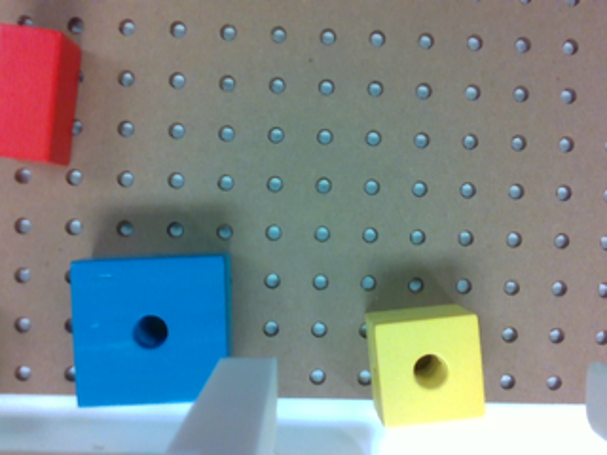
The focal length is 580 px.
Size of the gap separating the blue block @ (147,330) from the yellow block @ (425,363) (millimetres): 65 millimeters
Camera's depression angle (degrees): 87°
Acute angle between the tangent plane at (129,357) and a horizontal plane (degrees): 1°
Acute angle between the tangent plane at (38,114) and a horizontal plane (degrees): 2°
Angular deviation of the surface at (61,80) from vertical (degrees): 2°
